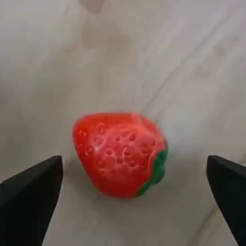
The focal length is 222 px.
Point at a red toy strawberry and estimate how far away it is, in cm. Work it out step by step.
Pixel: (119, 156)
Edges: (78, 155), (166, 155)
Apparent size = 166 − 78 = 88 px
Physical size ≈ 4.0 cm
Distance from the camera = focal length × physical size ÷ apparent size = 222 × 4.0 ÷ 88 = 10.1 cm
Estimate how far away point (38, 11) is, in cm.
11.3
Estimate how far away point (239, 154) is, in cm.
11.8
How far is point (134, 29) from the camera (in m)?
0.116
